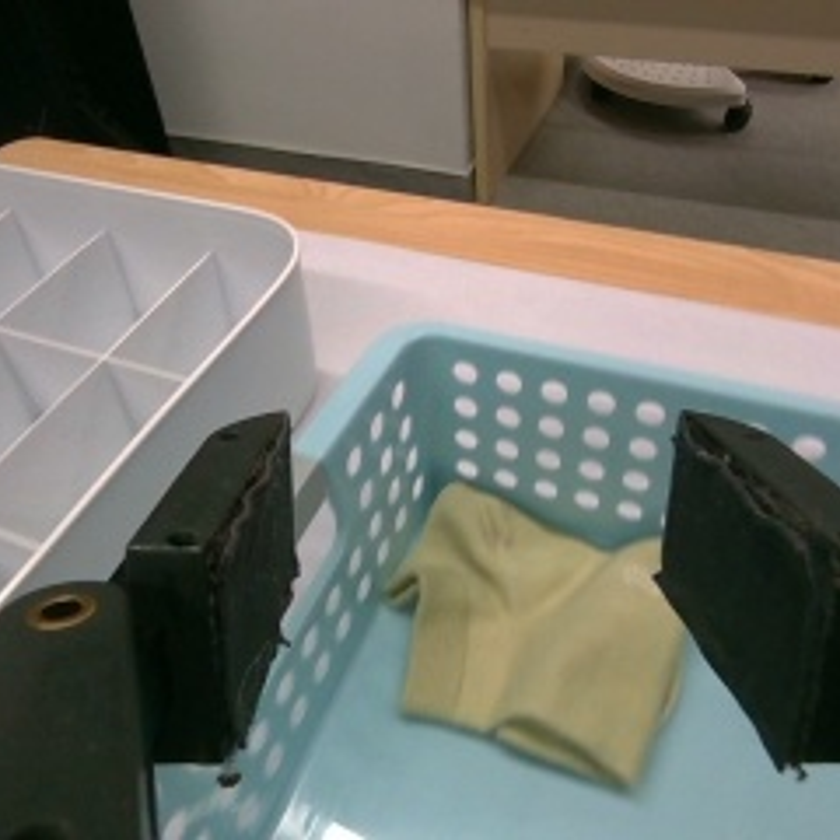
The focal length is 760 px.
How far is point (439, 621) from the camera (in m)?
0.250
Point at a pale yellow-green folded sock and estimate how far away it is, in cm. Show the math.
Position in the image: (544, 638)
Edge pixels: (390, 581), (676, 676)
Span in the image = √((676 − 390)² + (676 − 581)²) = 301 px
True span ≈ 9.6 cm
Distance from the camera = focal length × true span ÷ span in the image = 760 × 9.6 ÷ 301 = 24.2 cm
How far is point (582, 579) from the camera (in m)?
0.261
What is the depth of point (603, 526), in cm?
27.2
